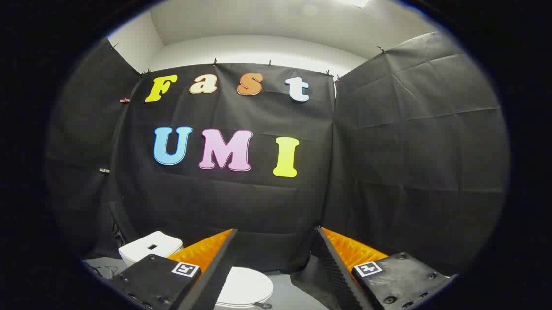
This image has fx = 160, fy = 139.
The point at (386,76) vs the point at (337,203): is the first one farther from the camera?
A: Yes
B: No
B
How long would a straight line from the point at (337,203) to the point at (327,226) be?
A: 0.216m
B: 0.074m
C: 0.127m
A
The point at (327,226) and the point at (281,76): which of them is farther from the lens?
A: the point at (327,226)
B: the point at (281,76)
B
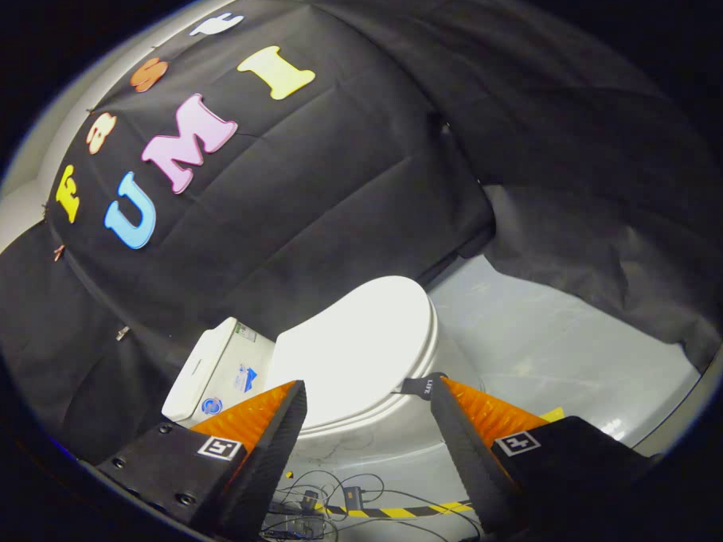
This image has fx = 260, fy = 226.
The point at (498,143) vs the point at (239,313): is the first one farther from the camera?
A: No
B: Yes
A
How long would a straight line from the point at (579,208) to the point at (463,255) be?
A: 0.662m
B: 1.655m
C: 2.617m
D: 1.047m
A
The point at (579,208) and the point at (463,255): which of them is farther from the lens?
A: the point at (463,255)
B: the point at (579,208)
A
